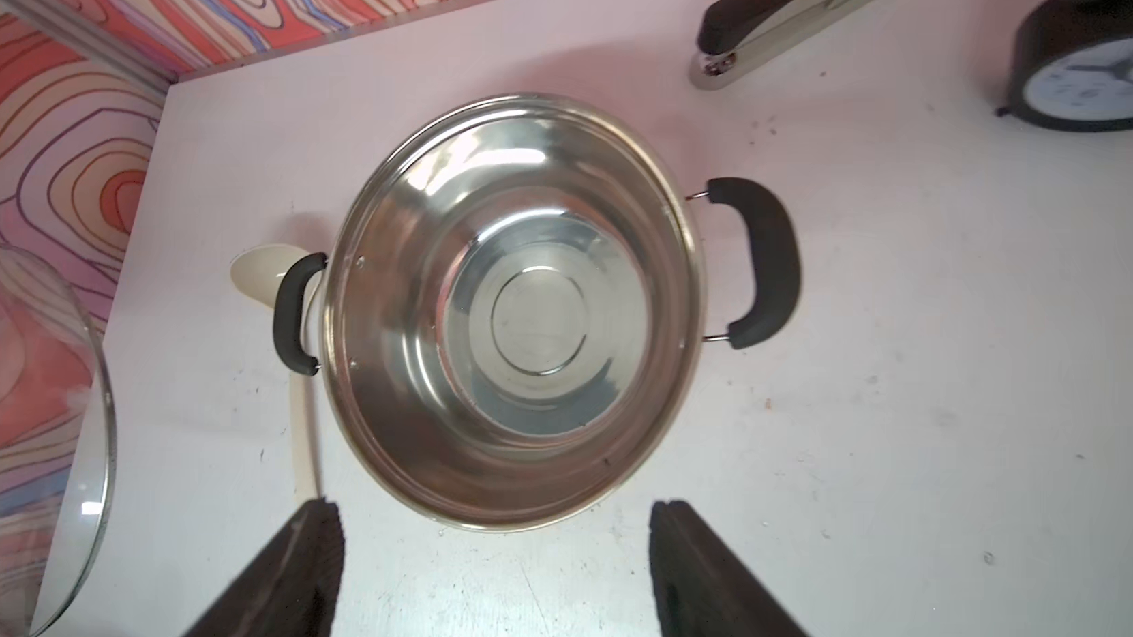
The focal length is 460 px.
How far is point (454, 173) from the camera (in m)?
0.37
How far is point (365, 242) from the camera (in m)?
0.37
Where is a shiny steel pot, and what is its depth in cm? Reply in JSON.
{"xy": [514, 303], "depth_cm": 41.2}
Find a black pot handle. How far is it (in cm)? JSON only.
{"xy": [287, 316], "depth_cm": 35.0}
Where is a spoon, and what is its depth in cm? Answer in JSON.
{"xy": [260, 265], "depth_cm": 52.2}
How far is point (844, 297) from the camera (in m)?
0.32
